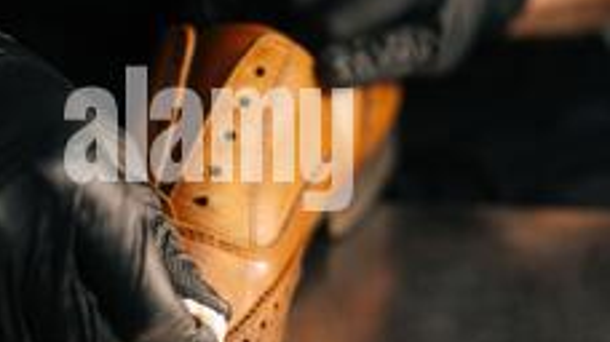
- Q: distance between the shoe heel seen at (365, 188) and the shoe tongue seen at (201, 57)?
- Estimated: 141 millimetres.
